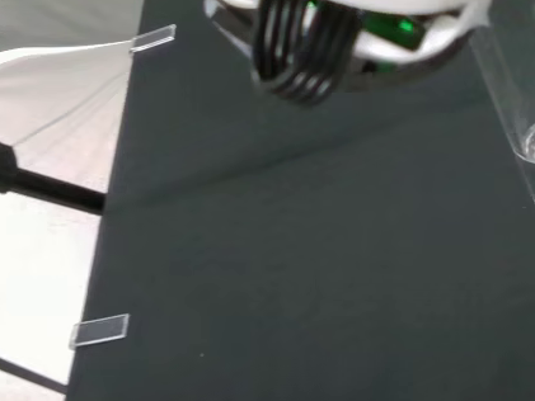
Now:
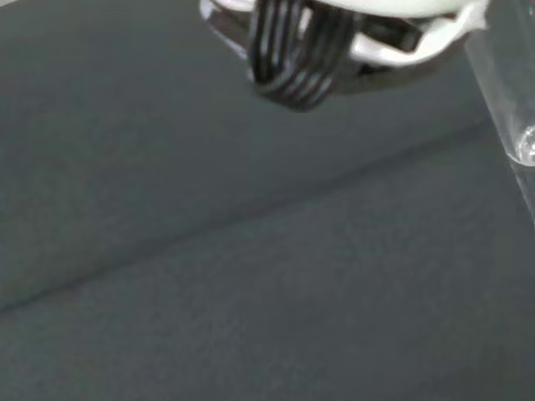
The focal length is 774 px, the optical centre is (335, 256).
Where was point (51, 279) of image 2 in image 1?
out of view
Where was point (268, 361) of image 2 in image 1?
out of view
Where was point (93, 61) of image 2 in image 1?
out of view
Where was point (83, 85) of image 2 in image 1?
out of view
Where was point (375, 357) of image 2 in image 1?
out of view
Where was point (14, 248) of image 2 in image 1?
out of view
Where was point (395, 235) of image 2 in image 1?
out of view
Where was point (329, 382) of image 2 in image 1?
out of view
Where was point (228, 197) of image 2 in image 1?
out of view
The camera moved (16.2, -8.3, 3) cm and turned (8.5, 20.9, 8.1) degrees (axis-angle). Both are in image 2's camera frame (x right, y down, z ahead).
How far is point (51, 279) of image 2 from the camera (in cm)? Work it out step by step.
In image 1: out of view, so can't triangulate
Depth by eye ~ 50.3 cm
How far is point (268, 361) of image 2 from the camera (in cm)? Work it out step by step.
In image 1: out of view, so can't triangulate
Depth by eye ~ 44.3 cm
